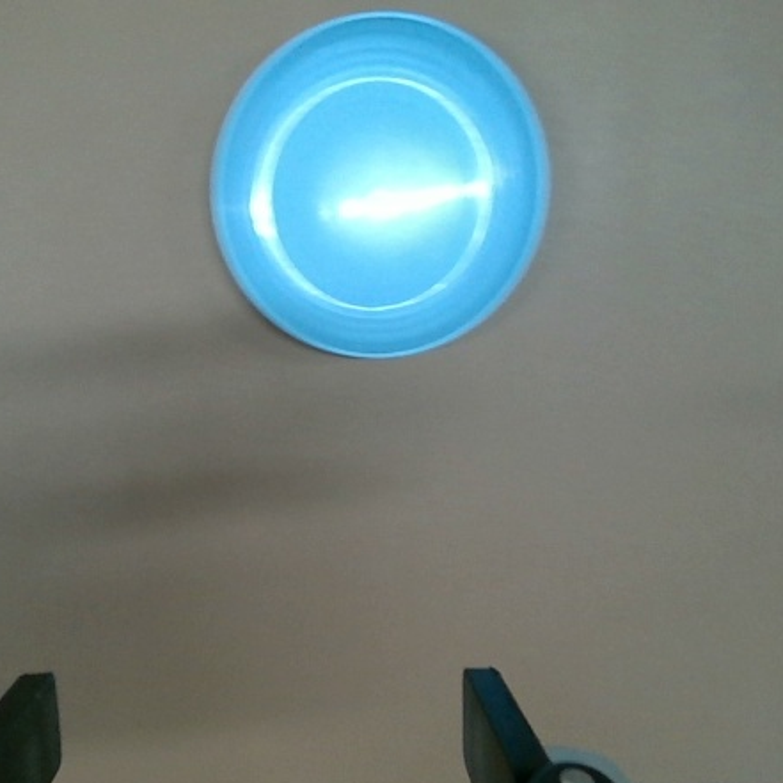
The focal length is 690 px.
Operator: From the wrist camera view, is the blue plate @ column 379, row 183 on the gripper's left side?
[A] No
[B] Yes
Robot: [A] No
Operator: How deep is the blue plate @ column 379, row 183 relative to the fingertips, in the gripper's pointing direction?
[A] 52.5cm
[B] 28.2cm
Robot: [B] 28.2cm
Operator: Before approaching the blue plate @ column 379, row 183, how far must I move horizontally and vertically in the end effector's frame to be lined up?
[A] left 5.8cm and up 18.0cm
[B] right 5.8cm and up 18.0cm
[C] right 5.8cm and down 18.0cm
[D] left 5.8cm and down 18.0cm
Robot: [B] right 5.8cm and up 18.0cm
